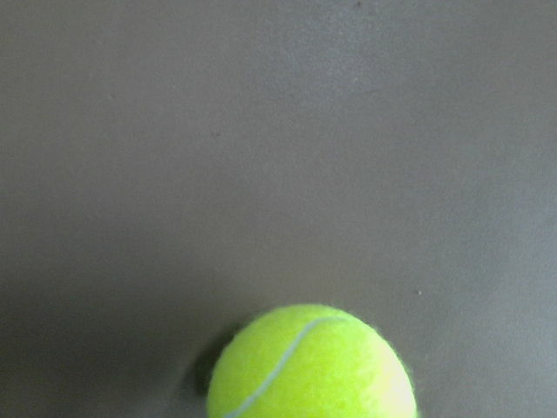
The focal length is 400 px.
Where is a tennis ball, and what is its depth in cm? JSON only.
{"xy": [306, 360], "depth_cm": 11.4}
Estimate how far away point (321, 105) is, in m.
0.17
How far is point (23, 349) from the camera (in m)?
0.15
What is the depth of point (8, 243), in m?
0.15
